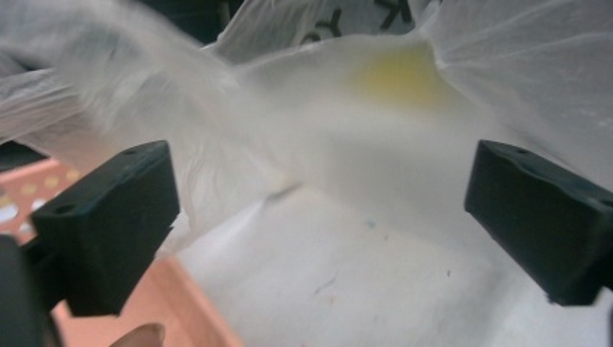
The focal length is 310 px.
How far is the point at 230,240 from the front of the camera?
0.29 metres

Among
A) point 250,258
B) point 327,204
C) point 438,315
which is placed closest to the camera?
point 438,315

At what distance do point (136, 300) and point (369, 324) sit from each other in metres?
0.18

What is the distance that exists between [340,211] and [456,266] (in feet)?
0.38

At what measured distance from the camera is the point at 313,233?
0.30 m

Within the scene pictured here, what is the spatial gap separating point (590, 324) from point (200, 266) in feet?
1.03

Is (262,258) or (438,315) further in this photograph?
(262,258)

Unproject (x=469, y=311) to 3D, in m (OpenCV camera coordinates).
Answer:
(0.129, 0.110, 0.248)

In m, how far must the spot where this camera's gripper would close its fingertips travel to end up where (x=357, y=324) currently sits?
0.18

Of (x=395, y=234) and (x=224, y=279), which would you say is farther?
(x=395, y=234)

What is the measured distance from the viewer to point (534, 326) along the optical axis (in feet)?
0.79

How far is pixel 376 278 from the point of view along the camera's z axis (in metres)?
0.27

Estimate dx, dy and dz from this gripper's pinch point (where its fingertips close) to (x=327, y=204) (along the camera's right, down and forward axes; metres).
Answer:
(0.017, 0.037, 0.221)

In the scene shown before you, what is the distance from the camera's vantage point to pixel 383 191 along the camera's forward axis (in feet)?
1.14

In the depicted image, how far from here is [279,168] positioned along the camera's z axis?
1.196ft

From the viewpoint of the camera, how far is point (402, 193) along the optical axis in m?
0.35

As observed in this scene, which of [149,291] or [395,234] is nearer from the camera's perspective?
[149,291]

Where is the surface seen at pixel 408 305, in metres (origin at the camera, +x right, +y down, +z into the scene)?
(0.081, 0.106, 0.251)

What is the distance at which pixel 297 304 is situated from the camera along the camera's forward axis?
0.25 meters

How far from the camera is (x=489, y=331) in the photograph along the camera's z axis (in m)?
0.24

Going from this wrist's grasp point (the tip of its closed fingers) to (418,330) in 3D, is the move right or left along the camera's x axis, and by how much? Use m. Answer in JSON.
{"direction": "right", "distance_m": 0.080}

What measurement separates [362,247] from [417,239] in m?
0.06

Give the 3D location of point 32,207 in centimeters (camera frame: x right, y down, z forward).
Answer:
(-22.1, 2.7, 25.1)

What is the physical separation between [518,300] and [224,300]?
240 mm

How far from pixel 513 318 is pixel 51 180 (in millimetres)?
386

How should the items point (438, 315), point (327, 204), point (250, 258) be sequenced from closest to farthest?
point (438, 315) → point (250, 258) → point (327, 204)
